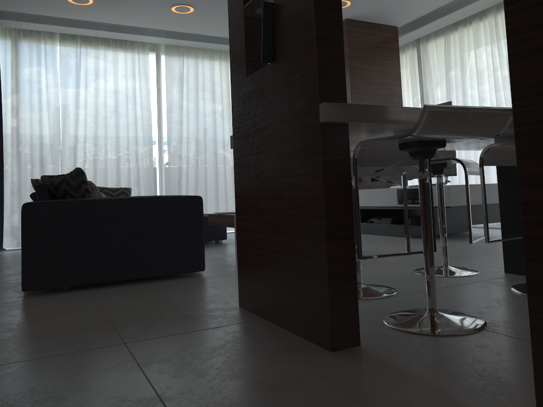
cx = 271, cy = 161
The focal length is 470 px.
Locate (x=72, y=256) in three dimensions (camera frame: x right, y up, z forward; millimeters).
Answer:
(-1093, -522, 2571)

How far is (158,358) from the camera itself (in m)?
1.42

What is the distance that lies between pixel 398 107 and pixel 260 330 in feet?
3.02

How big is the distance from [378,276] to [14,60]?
16.3 ft

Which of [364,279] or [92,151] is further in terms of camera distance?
[92,151]

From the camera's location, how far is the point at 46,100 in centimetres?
562

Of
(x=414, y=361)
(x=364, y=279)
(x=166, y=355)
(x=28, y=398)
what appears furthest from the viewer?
(x=364, y=279)

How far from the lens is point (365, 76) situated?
564 centimetres

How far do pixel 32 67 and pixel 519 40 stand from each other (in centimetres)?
586

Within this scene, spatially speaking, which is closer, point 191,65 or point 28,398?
point 28,398

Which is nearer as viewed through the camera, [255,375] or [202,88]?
[255,375]

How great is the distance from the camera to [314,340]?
1.50 m

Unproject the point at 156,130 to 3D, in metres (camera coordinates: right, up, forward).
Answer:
(-1.55, 0.42, 6.31)

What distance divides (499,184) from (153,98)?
15.8ft

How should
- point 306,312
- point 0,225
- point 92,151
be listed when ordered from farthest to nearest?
point 92,151
point 0,225
point 306,312

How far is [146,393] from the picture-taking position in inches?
46.0

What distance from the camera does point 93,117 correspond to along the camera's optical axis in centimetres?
585

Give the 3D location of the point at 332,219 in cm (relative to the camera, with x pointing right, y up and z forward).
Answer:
(19, -18, 145)

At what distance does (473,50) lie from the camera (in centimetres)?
582

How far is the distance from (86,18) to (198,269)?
12.1 feet

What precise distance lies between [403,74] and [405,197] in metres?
5.15

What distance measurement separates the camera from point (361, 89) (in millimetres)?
5603

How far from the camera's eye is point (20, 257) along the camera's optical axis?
4.37 metres
